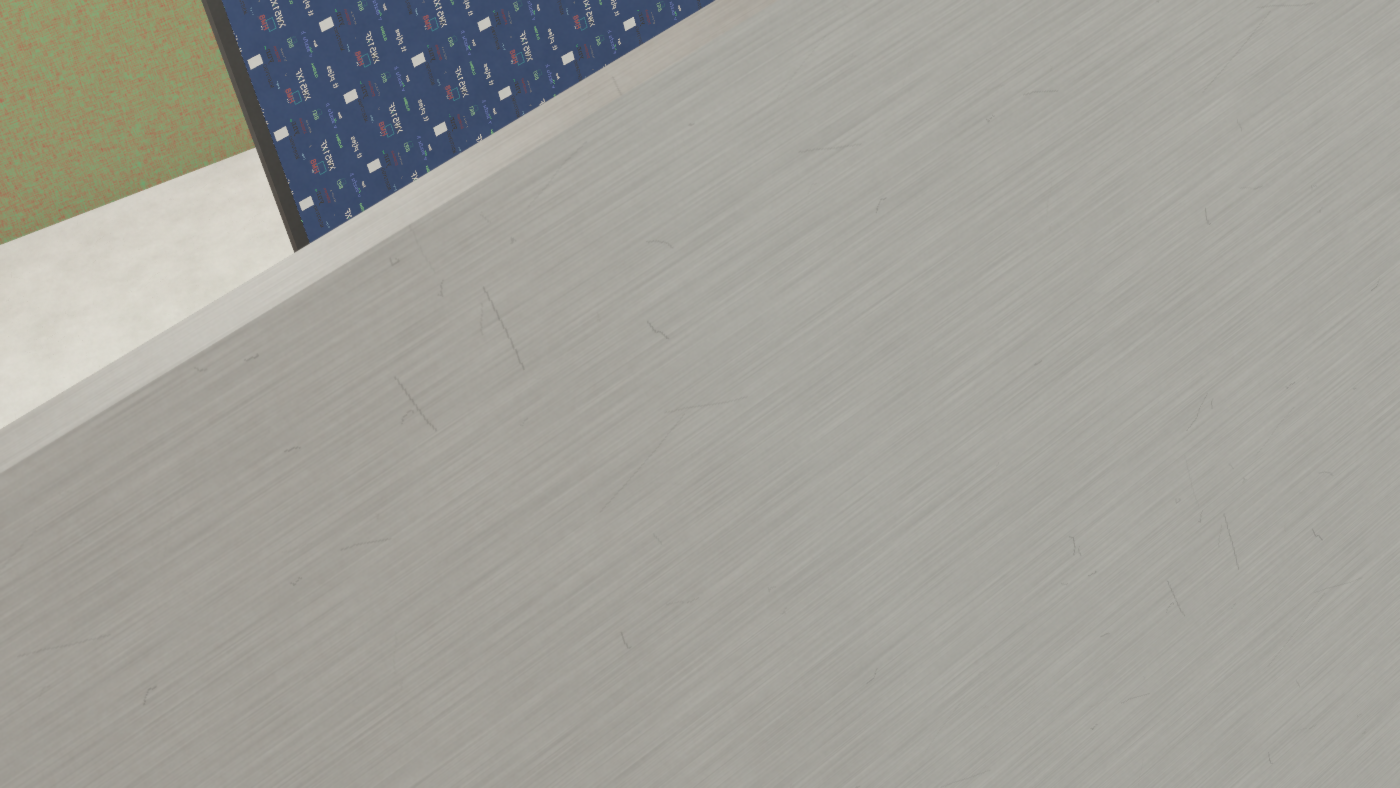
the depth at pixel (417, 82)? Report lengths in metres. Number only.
1.60
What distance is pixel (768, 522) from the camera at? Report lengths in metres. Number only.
0.92
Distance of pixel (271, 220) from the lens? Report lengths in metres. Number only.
3.89
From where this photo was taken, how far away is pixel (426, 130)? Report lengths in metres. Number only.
1.62
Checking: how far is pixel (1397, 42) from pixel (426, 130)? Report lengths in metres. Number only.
0.72
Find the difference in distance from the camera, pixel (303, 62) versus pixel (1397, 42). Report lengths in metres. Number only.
0.48
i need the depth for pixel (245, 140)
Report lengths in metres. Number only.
4.07
